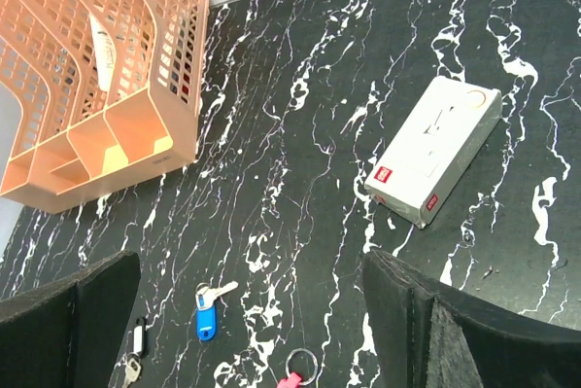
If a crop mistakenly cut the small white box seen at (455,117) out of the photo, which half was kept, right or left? left
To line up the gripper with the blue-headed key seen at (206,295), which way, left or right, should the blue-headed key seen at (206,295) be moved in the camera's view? right
